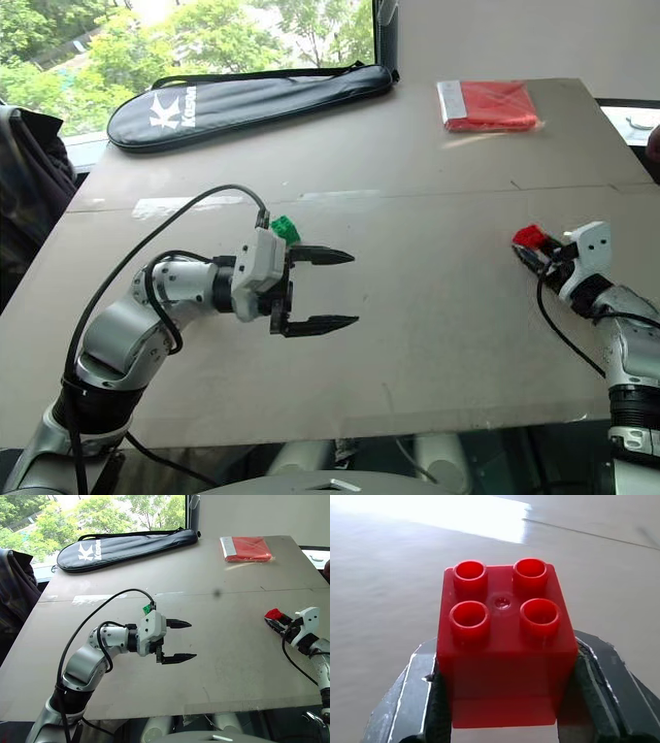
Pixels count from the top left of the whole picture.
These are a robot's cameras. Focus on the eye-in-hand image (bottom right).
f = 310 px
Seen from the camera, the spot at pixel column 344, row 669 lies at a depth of 12.3 cm.
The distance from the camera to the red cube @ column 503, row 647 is 7.0 cm.
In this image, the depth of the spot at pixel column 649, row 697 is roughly 6.4 cm.
